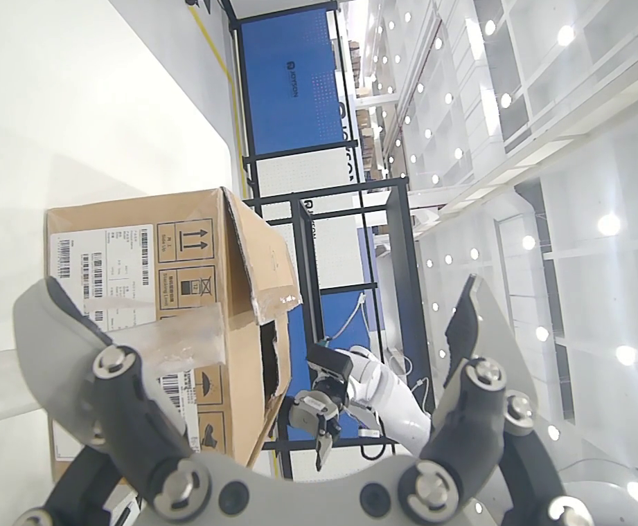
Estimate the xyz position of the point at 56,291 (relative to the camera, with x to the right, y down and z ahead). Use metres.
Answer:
(-0.071, 0.008, 0.085)

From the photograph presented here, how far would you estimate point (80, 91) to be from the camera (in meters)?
0.324

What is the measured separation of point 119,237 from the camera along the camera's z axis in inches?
10.31

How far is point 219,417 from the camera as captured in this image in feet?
0.810

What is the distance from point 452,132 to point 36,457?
19.614ft

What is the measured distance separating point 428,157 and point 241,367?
6.045m

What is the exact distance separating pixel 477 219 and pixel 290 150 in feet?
12.794

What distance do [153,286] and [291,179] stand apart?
126.84 inches

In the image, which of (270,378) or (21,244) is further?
(270,378)

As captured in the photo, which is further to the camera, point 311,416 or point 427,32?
point 427,32

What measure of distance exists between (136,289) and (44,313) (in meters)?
0.194

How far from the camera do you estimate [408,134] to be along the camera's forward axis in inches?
223.97

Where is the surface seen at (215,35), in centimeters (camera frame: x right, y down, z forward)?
(-92.4, -203.0, 286.1)

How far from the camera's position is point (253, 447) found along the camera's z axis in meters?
0.294

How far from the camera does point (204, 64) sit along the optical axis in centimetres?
253.5

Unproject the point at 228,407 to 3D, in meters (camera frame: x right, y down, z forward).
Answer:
(-0.069, 0.110, 0.247)

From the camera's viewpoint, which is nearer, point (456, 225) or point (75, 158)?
point (75, 158)

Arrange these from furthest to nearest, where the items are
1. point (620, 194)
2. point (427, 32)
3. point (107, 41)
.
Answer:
1. point (427, 32)
2. point (620, 194)
3. point (107, 41)

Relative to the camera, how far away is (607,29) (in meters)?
3.111

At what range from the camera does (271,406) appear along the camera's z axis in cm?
39.5

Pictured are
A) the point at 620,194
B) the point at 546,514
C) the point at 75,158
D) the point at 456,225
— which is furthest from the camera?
the point at 456,225

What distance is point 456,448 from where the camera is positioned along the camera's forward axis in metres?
0.067

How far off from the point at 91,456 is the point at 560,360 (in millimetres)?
5388
